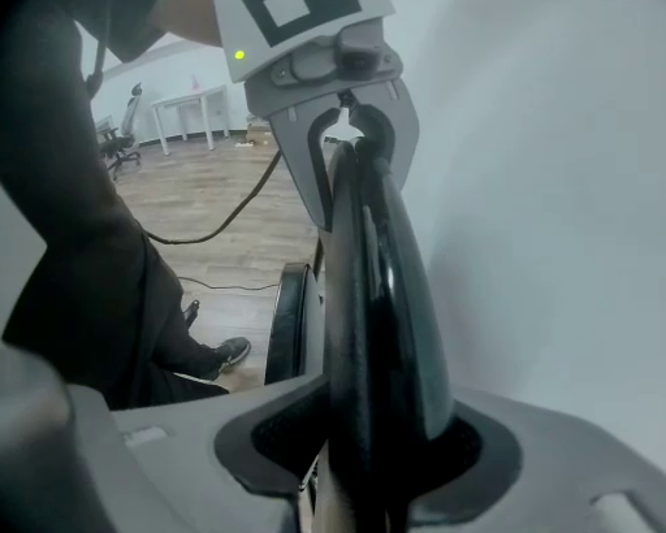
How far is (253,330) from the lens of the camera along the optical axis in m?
1.04

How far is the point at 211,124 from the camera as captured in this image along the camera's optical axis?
3350 mm

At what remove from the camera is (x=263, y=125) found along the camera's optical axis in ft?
10.17

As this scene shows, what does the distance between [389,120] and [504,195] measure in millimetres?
117

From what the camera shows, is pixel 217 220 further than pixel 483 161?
Yes

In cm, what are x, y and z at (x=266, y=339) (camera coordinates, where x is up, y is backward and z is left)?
(-38.7, -101.1, 36.7)

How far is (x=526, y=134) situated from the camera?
0.333 feet

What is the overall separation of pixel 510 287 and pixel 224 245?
1647mm

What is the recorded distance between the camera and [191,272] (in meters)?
1.28

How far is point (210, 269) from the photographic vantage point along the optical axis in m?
1.29

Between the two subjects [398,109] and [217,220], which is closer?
[398,109]

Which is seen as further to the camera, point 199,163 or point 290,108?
point 199,163

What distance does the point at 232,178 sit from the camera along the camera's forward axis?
2.24 m

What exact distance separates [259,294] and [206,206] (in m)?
1.33

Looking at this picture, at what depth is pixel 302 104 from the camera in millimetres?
109

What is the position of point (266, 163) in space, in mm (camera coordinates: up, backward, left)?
(1420, -2576, 953)

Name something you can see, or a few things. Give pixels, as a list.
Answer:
- office chair (130, 117)

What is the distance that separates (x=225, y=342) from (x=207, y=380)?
20.5cm
